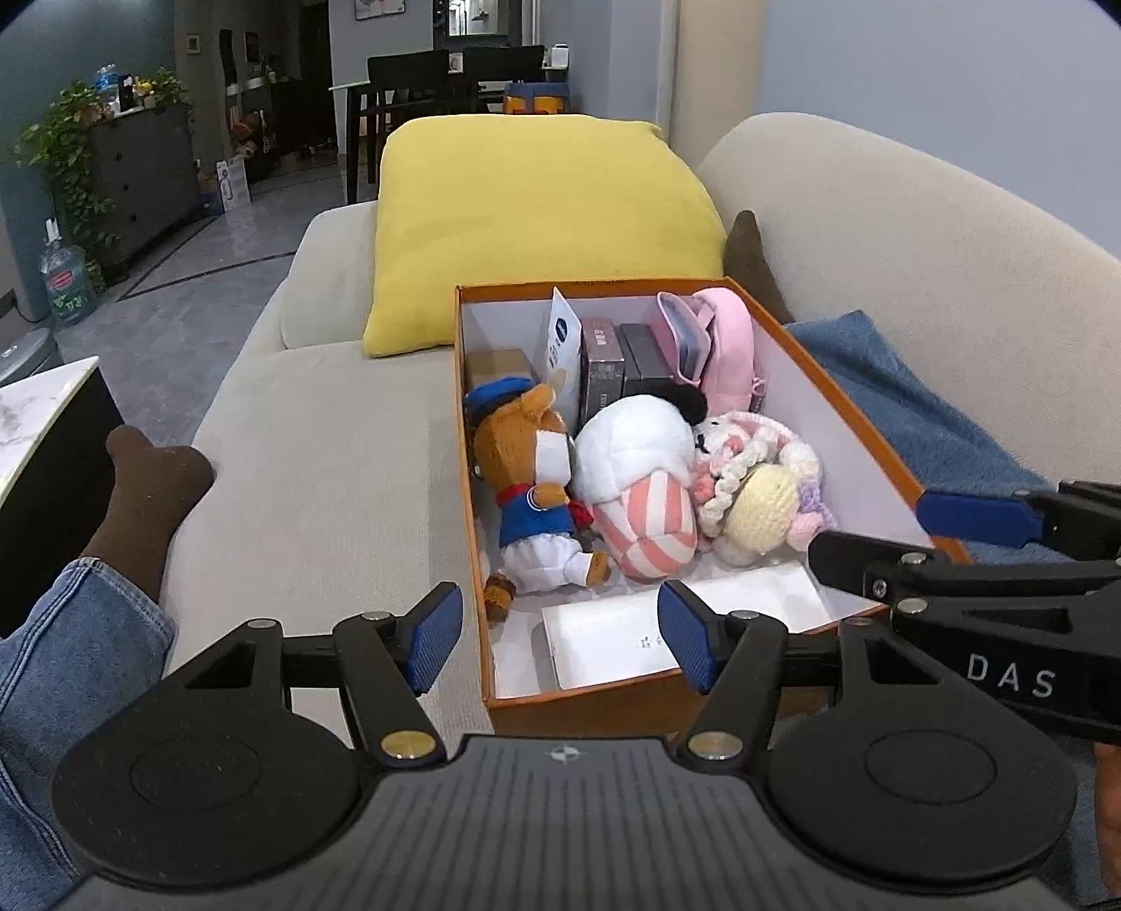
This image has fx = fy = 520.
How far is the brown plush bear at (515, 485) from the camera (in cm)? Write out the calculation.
Real span ≈ 12.5 cm
Opposite edges: (483, 386), (549, 589)
Span in pixels = √((549 − 483)² + (589 − 386)²) = 213 px
Distance = focal length × real span ÷ span in pixels = 520 × 12.5 ÷ 213 = 30.5 cm
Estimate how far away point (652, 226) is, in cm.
53.4
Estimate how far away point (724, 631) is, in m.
0.102
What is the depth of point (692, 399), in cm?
33.4
